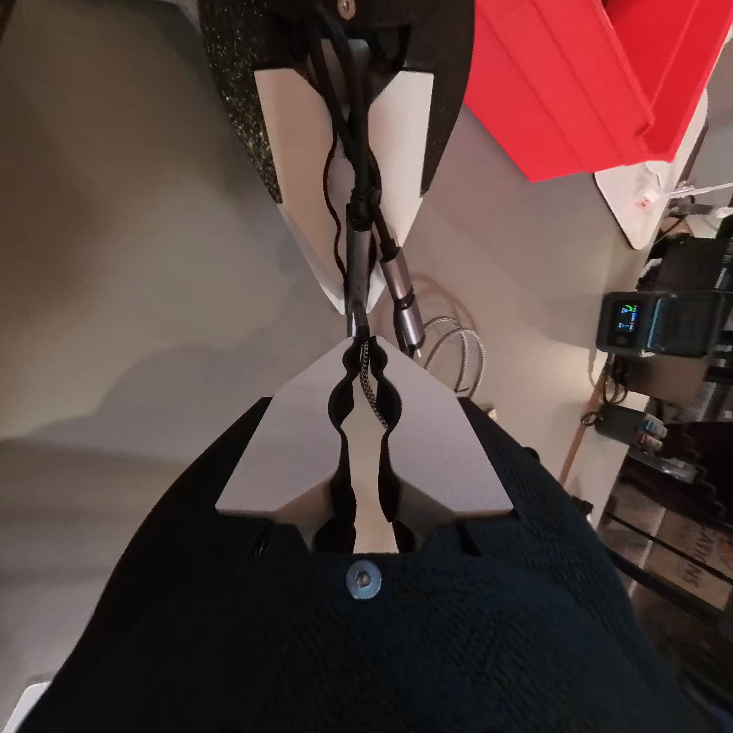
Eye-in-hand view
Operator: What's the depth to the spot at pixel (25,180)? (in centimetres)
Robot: Approximately 14.3 centimetres.
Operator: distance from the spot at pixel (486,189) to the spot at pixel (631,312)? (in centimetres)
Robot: My estimate is 24.6 centimetres.
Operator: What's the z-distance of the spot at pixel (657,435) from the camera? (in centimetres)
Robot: Its depth is about 41.7 centimetres.
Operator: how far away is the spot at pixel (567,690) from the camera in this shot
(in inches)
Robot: I'd say 1.6 inches.
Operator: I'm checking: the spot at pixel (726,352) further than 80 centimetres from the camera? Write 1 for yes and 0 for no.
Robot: 1
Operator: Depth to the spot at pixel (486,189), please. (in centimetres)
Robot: About 26.9 centimetres.
